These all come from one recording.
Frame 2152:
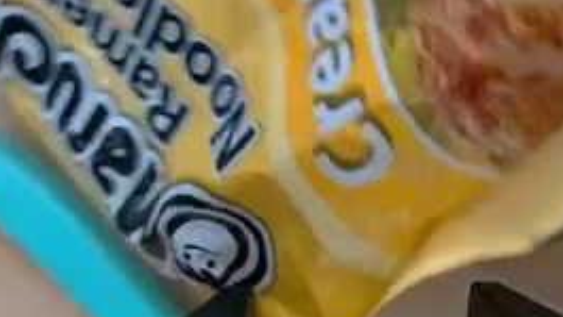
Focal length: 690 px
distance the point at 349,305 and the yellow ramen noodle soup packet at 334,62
1.3 in or so.
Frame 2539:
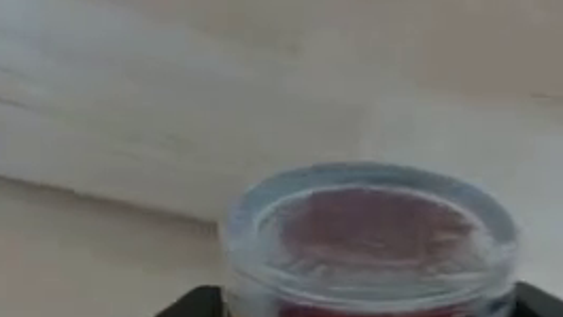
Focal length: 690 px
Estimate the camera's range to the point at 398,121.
4.5 in, roughly.
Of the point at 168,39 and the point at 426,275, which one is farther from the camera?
The more distant is the point at 168,39.
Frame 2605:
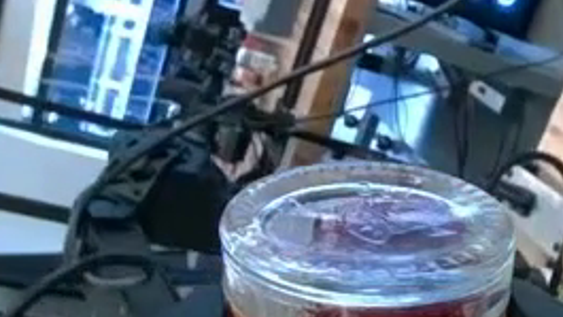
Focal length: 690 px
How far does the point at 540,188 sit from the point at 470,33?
~66.8 in
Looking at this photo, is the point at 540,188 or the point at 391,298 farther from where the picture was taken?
The point at 540,188, by depth.
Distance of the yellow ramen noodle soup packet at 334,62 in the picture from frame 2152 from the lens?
The depth is 3.7 in.
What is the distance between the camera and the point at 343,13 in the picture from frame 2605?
Roughly 58.4 in from the viewpoint.
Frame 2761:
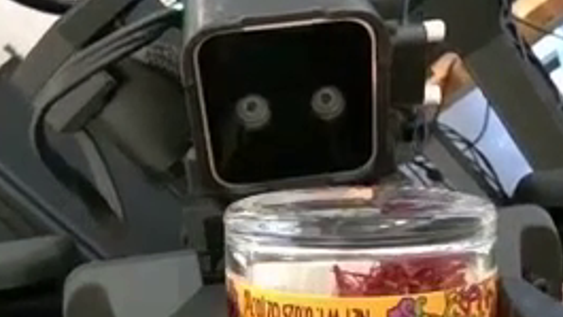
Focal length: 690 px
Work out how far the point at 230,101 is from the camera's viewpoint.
It's about 6.4 in away.
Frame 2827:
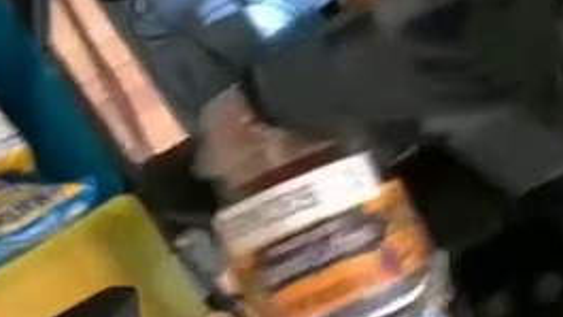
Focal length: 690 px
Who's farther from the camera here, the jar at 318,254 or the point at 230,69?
That's the point at 230,69.
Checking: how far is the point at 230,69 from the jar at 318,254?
Somewhere around 85.2 in.
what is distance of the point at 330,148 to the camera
5.4 in or so.
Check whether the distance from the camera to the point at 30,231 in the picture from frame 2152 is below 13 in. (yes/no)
yes
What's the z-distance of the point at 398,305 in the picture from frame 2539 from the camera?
Somewhere near 3.2 in.
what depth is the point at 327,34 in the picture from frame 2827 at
About 5.5 in from the camera.
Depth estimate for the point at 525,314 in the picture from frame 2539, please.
Around 3.9 in.
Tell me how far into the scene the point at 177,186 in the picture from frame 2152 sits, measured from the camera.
I'd estimate 4.1 in.
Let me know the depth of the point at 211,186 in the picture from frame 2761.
The depth is 6.7 in.
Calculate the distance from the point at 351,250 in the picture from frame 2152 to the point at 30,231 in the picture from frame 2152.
Looks like 4.0 in.
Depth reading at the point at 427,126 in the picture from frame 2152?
Looks like 3.6 in.
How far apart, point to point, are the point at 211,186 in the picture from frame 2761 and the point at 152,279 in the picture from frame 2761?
approx 1.5 in
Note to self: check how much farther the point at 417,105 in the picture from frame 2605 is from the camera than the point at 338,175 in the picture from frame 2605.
Close to 99.4 in.
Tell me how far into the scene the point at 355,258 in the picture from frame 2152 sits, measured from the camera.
Approximately 3.8 in.
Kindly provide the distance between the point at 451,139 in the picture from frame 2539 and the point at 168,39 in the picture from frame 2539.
Looks like 1.9 in.
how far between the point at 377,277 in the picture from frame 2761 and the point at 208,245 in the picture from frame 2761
Estimated: 3.0 in.
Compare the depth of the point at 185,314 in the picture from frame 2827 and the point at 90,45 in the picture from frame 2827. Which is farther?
The point at 90,45 in the picture from frame 2827, I'd say.
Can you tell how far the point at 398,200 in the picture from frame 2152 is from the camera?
Close to 3.7 in.
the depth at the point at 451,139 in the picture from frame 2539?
About 4.6 in.
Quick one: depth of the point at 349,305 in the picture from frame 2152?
Its depth is about 3.9 in.
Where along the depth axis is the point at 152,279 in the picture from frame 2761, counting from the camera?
About 5.3 in from the camera.
